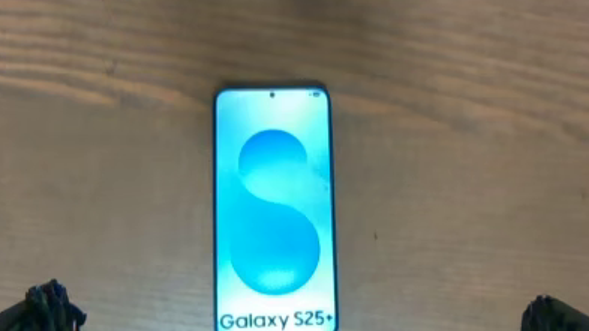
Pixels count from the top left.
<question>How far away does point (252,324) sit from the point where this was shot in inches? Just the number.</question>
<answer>11.7</answer>
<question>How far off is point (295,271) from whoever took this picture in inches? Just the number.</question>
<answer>11.8</answer>
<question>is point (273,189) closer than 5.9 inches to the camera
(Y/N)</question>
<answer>N.</answer>
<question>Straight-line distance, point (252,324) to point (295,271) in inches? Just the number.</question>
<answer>1.6</answer>
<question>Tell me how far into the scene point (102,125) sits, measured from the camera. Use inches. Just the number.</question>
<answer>12.2</answer>
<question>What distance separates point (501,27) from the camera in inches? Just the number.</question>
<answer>13.3</answer>
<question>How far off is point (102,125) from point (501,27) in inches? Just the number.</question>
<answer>11.0</answer>
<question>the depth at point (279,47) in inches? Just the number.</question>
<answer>12.8</answer>
